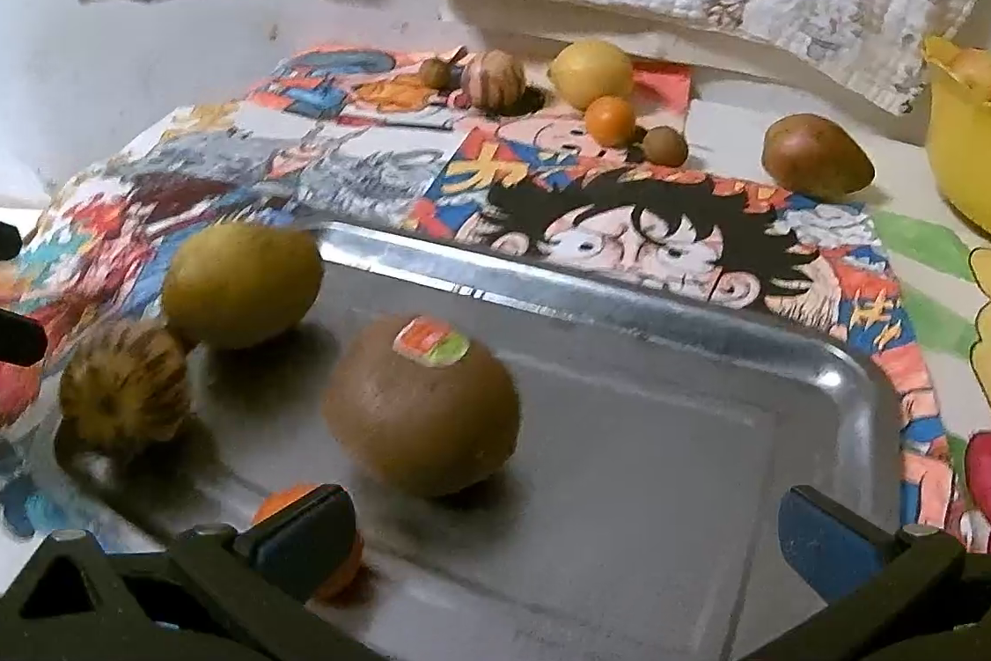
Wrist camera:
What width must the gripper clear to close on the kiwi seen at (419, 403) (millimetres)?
63 mm
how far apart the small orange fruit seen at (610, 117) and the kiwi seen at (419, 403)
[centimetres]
29.7 cm
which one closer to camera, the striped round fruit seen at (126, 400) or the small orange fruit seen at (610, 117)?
the striped round fruit
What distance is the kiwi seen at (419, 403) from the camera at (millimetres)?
186 mm
